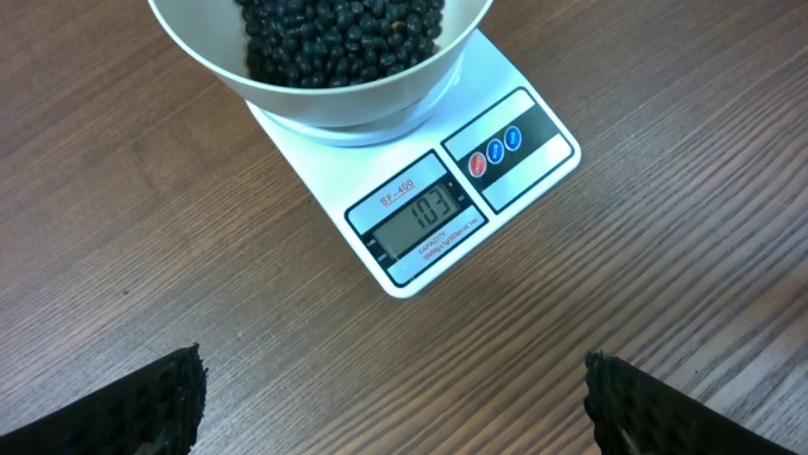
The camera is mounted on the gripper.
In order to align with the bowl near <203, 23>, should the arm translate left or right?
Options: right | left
left
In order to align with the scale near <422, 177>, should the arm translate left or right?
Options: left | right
right
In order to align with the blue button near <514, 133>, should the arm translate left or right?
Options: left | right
right
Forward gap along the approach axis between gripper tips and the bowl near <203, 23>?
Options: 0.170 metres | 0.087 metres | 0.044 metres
0.170 metres
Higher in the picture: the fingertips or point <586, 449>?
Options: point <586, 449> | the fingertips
the fingertips
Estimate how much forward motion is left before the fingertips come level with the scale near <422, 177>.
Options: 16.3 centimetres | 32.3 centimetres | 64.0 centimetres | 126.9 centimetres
16.3 centimetres
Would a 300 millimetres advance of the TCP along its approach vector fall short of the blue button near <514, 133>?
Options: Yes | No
No
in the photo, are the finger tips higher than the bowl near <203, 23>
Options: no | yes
no
